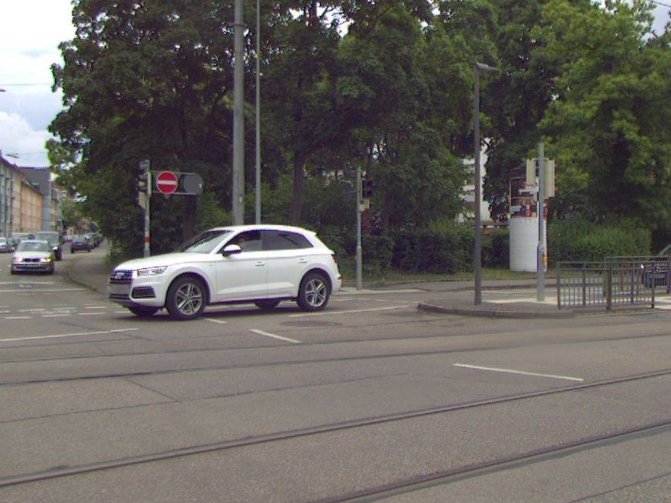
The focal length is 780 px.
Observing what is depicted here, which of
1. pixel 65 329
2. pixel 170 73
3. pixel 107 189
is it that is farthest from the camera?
pixel 107 189

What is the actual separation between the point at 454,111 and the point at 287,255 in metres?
12.2

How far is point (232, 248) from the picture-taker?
1445 centimetres

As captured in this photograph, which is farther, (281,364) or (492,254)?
(492,254)

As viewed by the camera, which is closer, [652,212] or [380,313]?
[380,313]

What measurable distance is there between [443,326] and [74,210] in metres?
32.0

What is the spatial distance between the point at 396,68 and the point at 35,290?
11172 millimetres

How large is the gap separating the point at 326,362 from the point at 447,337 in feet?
8.73

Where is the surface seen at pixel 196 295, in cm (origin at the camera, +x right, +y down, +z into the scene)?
(-247, 74, 1395)

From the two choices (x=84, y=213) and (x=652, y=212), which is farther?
(x=84, y=213)

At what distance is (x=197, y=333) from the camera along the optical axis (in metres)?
11.0

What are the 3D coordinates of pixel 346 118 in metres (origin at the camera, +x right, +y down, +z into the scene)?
(0.35, -3.98, 24.22)

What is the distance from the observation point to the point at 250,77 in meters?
27.6

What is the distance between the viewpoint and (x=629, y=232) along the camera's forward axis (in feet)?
109

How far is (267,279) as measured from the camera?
48.6 feet

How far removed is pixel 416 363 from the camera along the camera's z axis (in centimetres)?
866

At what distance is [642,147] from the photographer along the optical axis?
3298 centimetres

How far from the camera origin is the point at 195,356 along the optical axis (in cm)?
924

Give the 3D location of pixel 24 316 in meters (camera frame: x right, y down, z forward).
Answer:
(-5.37, 1.07, 13.60)

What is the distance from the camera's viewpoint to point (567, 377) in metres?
8.16

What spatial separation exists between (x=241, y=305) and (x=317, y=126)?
28.7 ft

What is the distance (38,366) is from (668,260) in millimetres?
17697

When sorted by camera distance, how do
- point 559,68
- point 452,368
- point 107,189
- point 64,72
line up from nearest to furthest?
1. point 452,368
2. point 64,72
3. point 107,189
4. point 559,68
